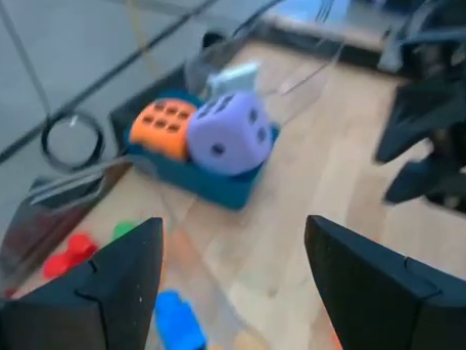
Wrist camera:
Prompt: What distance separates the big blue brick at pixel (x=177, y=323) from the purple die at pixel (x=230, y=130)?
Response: 202mm.

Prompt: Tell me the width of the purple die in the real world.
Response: 104mm.

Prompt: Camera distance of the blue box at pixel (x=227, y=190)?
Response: 404mm.

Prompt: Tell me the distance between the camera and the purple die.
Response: 368mm.

